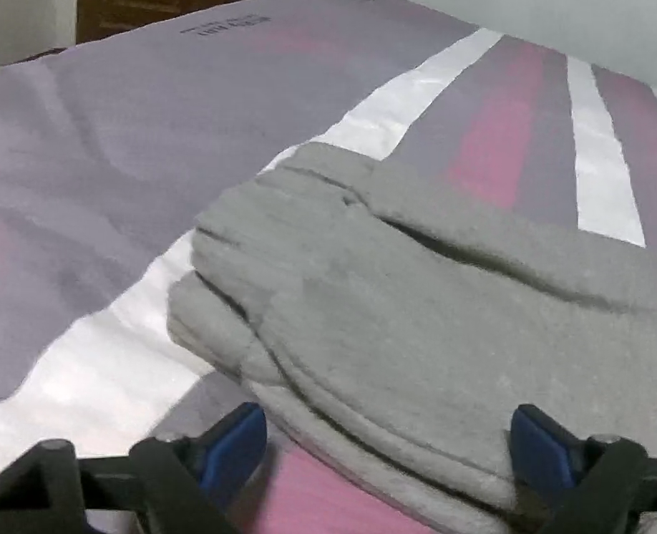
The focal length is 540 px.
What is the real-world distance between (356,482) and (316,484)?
13 millimetres

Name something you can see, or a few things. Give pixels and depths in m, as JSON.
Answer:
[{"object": "bed sheet", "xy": [46, 202], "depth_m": 0.273}]

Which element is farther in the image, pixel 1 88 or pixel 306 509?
pixel 1 88

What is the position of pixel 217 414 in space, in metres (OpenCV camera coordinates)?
(-0.041, 0.052, 0.185)

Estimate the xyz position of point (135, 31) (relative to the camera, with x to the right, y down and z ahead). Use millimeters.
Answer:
(-243, -287, 579)

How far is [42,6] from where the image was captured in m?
1.792

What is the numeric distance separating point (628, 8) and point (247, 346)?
66.96 inches

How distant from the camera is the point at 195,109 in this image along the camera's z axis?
0.405 m

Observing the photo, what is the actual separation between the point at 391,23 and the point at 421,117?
1.574 feet

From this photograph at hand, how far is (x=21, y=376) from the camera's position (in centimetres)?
18.1

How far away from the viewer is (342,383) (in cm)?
16.8

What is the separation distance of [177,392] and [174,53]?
0.444 meters

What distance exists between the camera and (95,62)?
472mm

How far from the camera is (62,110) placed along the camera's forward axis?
37.2 cm

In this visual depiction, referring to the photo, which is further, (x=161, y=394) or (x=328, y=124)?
(x=328, y=124)

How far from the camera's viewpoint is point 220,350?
0.627 feet

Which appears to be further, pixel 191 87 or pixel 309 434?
pixel 191 87

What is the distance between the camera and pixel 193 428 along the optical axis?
0.179 meters
